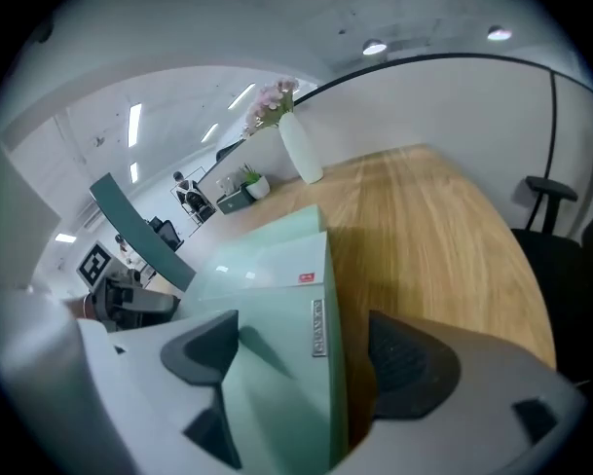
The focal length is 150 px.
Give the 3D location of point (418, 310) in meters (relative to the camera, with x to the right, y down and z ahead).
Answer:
(0.091, 0.055, 0.084)

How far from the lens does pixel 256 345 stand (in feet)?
0.24

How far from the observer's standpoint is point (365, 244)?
15.8 cm

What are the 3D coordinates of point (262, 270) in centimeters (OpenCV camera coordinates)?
(-2.8, 2.6, 11.6)

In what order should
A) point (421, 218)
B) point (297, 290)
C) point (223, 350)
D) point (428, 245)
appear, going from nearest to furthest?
point (223, 350)
point (297, 290)
point (428, 245)
point (421, 218)

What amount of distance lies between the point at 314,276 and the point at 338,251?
8.7cm

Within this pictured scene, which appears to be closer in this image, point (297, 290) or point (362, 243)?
point (297, 290)

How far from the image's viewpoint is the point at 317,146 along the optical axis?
0.45 meters

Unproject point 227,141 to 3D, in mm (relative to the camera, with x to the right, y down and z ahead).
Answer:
(-2370, -3259, 4270)

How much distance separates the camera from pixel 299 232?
13.1 centimetres

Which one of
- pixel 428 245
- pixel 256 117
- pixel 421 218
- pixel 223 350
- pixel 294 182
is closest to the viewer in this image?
pixel 223 350

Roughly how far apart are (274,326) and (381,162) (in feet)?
1.34

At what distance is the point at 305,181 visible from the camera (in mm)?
428

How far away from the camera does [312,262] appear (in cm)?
10.3

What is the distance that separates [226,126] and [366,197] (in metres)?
5.71

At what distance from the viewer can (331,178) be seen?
372 millimetres

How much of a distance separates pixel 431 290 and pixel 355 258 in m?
0.08

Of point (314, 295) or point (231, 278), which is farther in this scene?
point (231, 278)

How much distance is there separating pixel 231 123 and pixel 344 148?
5.38 meters

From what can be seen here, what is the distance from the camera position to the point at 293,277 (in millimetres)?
100

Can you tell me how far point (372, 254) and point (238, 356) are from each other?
14.8 centimetres

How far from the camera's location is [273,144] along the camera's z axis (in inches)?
19.81

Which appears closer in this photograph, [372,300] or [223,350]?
[223,350]
